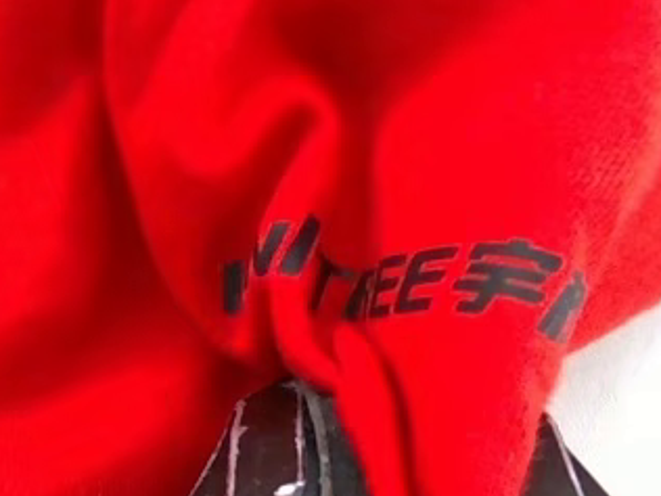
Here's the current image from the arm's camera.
Tell me the distance between the camera and the surface at (86,147). (in m) A rough figure will do.

0.09

Please report the distance between the lens and the surface at (440,120). (in m) A rough figure will do.

0.08

Pick the farther one: the surface at (513,417) or the surface at (155,166).

surface at (155,166)

Which of the surface at (124,459) and the surface at (540,377) is at the greater distance from the camera?

surface at (124,459)

Depth to the surface at (44,285), please. (in m) A rough figure will do.

0.09

Estimate the true distance between the surface at (440,120) and the surface at (86,147). (in m) A rough figure will do.

0.04

I'd like to know the distance between the surface at (124,459) and the surface at (540,377). (in m) A rough figure will do.

0.05

